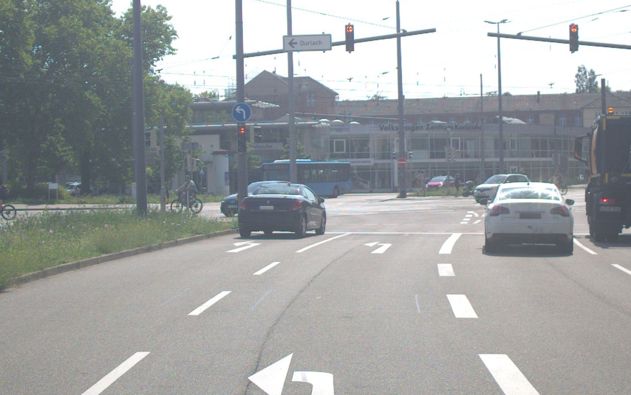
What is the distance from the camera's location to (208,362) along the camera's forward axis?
35.6ft

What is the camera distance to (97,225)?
92.6ft

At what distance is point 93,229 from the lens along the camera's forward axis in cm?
2650

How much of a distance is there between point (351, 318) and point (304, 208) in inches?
716

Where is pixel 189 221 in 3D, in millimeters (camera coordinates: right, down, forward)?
(-3094, 585, 31380)

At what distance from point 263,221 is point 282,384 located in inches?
895

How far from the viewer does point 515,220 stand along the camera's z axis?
2599cm

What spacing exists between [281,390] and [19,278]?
8.44 m

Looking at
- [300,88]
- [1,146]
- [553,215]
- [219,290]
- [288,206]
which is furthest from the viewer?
[300,88]

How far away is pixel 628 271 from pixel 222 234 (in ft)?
44.0

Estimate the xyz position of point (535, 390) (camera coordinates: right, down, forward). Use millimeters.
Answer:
(1631, 1417, 9518)

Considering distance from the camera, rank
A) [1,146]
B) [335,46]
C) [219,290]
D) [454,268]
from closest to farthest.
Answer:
[219,290]
[1,146]
[454,268]
[335,46]

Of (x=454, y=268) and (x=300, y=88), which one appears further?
(x=300, y=88)

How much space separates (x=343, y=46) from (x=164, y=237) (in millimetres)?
14816

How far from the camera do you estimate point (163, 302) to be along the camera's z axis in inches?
623

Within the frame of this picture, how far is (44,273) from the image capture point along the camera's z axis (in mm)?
18750

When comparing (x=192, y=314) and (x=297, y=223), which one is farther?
(x=297, y=223)

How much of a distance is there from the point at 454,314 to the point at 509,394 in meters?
5.40

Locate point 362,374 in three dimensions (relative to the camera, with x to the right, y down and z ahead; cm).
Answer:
(37, 138, 1011)

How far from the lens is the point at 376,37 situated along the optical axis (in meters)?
39.7

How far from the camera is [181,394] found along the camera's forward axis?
920 cm

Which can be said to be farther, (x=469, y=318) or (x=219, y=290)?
(x=219, y=290)

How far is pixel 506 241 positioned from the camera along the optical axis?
26.3 metres
